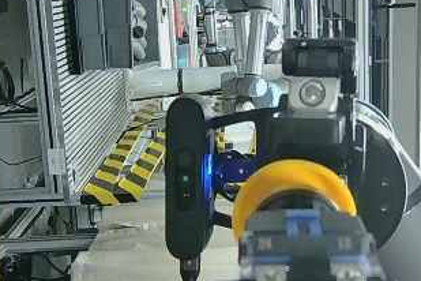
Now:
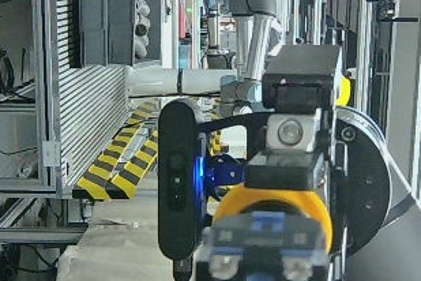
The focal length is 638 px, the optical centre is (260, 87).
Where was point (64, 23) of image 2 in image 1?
[61, 30]
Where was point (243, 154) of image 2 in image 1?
[250, 149]
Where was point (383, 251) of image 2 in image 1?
[402, 241]
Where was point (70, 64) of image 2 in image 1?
[69, 71]
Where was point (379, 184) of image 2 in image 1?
moved
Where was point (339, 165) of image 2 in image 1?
moved
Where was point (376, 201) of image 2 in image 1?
moved
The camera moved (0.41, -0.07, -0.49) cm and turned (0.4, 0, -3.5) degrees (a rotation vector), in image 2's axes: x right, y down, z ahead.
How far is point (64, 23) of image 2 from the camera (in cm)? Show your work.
In image 1: (61, 30)
Lens distortion: small
Corrected for the turn = (61, 30) rotated by (-0.4, 0, 3.5) degrees = (65, 22)
Disparity in x = 65 - 64 = 1 px, too small to triangulate
Estimated depth ≈ 182.4 cm
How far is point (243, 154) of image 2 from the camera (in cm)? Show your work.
In image 1: (250, 149)
Lens distortion: small
Corrected for the turn = (250, 149) rotated by (-0.4, 0, 3.5) degrees = (246, 153)
Disparity in x = 246 - 243 = 3 px, too small to triangulate
Estimated depth ≈ 34.9 cm
